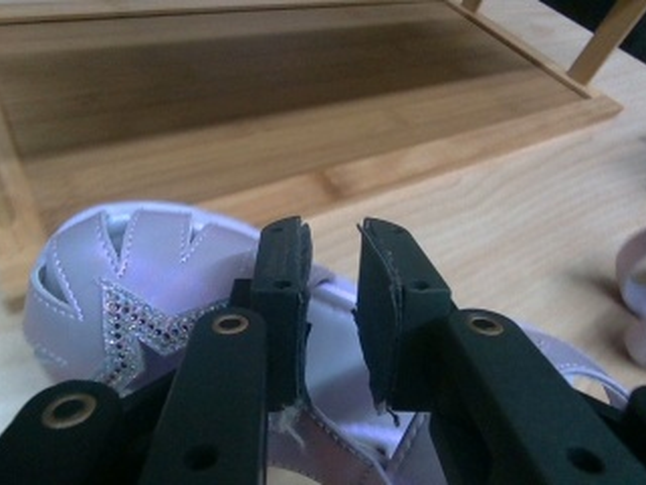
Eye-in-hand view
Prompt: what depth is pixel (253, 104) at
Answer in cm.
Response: About 27.0 cm.

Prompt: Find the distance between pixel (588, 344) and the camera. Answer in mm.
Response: About 219 mm.

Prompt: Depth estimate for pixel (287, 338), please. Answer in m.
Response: About 0.080 m.

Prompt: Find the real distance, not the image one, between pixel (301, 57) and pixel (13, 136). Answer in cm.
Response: About 19.9 cm.

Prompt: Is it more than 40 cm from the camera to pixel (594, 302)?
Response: No.

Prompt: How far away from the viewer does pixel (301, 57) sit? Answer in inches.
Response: About 12.7 in.

